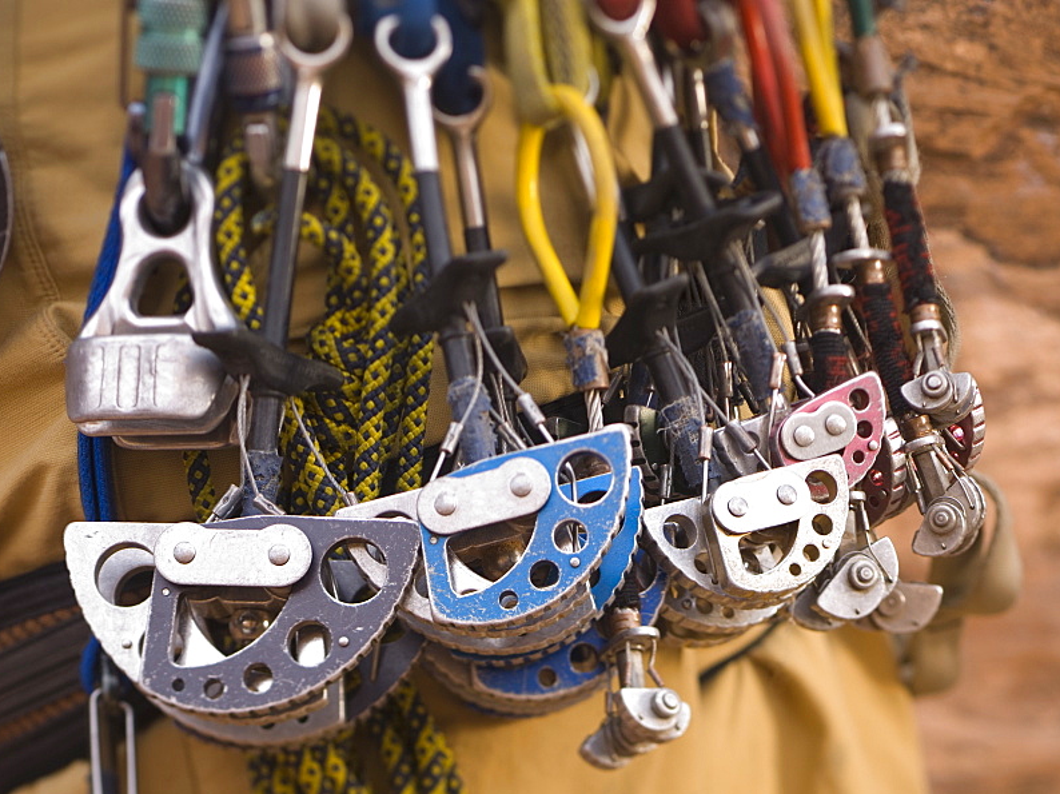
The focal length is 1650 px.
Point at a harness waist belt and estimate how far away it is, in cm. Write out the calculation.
Position in the image: (12, 675)
Edges: (10, 579), (15, 787)
Size in pixels = √((15 − 10)² + (787 − 579)²) = 208 px
Physical size ≈ 5.5 cm
Depth = focal length × physical size / size in pixels = 1650 × 5.5 / 208 = 43.6 cm
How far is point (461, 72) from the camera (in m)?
0.423
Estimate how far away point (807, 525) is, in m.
0.388
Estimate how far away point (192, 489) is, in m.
0.407
